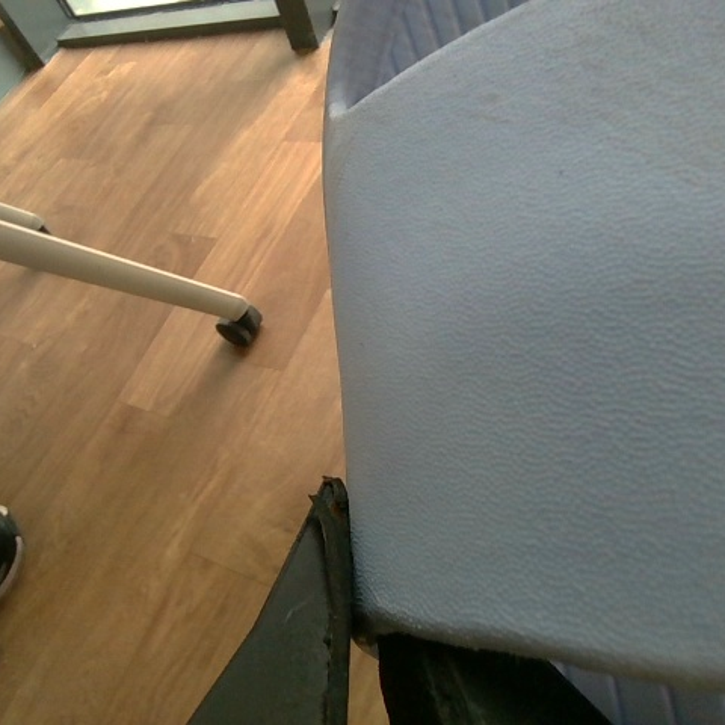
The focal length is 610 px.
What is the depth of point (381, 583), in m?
0.072
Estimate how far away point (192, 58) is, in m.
1.266
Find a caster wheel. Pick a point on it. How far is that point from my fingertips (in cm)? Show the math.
Where the fingertips would meet: at (354, 498), depth ≈ 10.2 cm
Caster wheel: at (239, 333), depth ≈ 72.4 cm
Ahead = object depth − fingertip depth = 72.4 − 10.2 = 62.2 cm
Right of the fingertips ≈ -8.3 cm
Down from the fingertips ≈ -6.7 cm
Total distance = √(ahead² + right² + down²) = √(62.2² + (-8.3)² + (-6.7)²) = 63.1 cm
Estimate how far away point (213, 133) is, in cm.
106.6
